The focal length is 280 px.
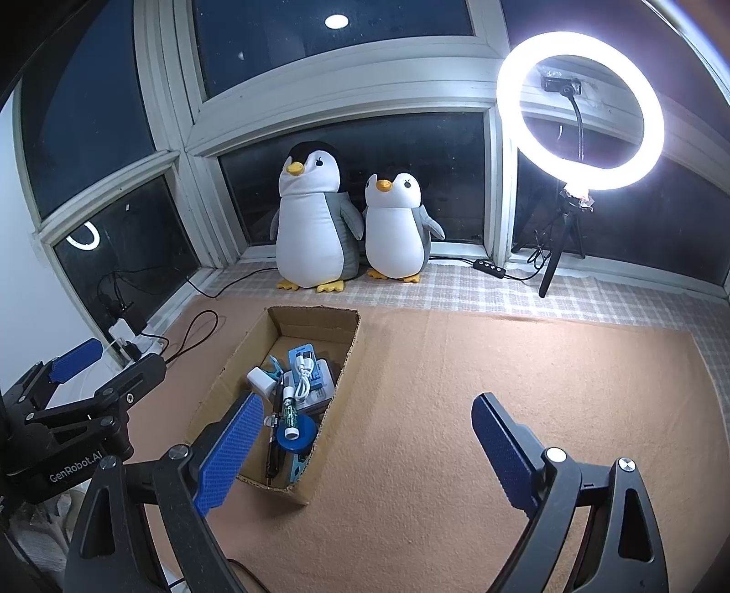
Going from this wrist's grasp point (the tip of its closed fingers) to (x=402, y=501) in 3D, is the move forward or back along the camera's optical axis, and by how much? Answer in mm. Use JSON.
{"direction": "forward", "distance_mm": 122}

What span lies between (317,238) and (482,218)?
345mm

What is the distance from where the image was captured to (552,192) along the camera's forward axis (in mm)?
420

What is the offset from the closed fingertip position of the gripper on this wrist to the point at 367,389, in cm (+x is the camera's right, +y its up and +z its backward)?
(0.0, -6.2, -24.4)

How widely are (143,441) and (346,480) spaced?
36.0cm

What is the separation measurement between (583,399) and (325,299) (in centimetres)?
47.7

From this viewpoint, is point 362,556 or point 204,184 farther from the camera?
point 204,184

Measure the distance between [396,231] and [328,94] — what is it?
293 millimetres

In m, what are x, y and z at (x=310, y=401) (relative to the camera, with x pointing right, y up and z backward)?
(-0.070, -0.105, -0.334)

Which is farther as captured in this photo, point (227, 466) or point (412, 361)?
point (412, 361)

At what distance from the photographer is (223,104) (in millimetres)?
430

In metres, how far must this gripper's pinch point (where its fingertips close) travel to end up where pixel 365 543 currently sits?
0.22

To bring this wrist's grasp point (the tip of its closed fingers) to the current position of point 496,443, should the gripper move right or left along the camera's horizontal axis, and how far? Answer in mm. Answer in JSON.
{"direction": "right", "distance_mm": 44}

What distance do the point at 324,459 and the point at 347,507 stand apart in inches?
2.47

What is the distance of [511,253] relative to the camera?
539 millimetres

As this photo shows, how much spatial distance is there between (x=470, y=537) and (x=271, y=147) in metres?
0.78

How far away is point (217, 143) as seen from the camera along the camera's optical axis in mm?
492

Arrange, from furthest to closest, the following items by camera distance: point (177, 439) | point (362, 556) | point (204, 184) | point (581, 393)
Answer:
point (204, 184)
point (177, 439)
point (581, 393)
point (362, 556)

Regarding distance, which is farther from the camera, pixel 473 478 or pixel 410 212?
pixel 410 212

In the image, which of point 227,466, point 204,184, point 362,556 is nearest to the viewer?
point 227,466

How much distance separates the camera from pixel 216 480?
0.07 m

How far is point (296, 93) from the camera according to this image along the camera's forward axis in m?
0.40

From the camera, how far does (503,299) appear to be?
18.31 inches

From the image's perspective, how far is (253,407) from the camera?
103 millimetres

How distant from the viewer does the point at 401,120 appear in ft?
1.45

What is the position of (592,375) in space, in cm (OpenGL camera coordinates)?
(33.2, -8.7, -30.7)

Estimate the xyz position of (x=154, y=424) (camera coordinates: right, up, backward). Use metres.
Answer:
(-0.365, -0.187, -0.355)
